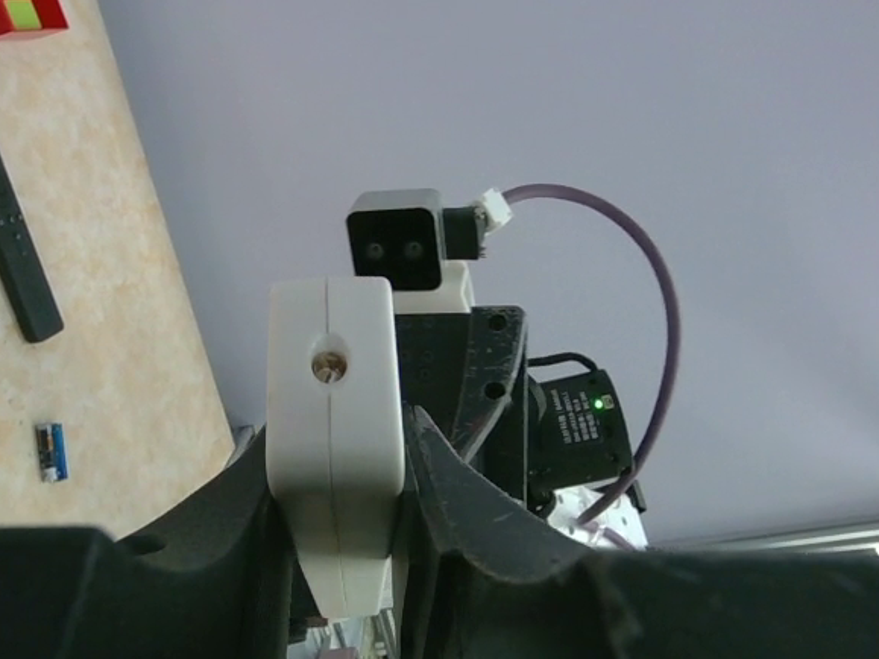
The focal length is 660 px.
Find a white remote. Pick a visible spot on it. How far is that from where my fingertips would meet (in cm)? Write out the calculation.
Where the fingertips would meet: at (352, 419), depth ≈ 14.9 cm
White remote: at (333, 410), depth ≈ 9.7 cm
Forward = object depth − fingertip depth = 9.7 − 14.9 = -5.2 cm
Right of the fingertips ≈ -0.3 cm
Down from the fingertips ≈ -0.8 cm
Total distance = √(forward² + right² + down²) = √((-5.2)² + (-0.3)² + (-0.8)²) = 5.3 cm
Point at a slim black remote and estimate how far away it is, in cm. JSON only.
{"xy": [6, 239], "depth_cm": 47.1}
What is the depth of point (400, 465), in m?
0.097
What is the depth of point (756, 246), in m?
0.763
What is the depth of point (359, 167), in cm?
78.8
